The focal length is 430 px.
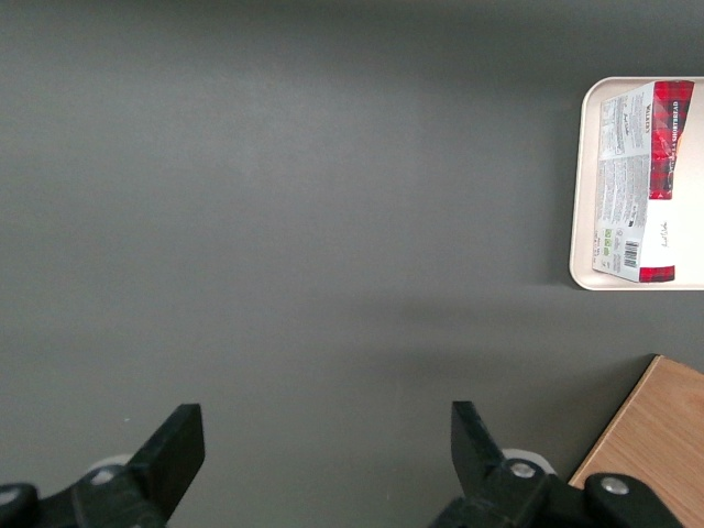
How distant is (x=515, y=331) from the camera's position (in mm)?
578

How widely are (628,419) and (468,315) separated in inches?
10.08

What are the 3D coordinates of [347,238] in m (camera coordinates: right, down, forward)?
(-0.011, -0.041, 0.557)

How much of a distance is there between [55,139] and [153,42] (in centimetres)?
17.5

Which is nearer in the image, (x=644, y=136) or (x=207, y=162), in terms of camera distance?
(x=644, y=136)

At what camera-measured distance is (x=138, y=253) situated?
0.561 m

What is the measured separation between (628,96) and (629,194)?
108 mm

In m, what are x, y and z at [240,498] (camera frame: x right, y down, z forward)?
(-0.169, 0.337, 0.625)

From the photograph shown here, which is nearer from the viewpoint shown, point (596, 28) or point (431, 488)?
point (596, 28)

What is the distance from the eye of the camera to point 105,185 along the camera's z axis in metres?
0.546

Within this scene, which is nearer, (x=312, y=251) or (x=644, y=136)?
(x=644, y=136)

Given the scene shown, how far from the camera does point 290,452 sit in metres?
0.611

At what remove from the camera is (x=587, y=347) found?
0.581m

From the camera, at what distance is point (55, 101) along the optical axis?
52.8cm

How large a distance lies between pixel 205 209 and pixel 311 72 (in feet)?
0.718

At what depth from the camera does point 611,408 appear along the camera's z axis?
23.51 inches

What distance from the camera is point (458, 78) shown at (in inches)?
20.58

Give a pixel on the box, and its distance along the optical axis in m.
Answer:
[638,183], 0.462 m
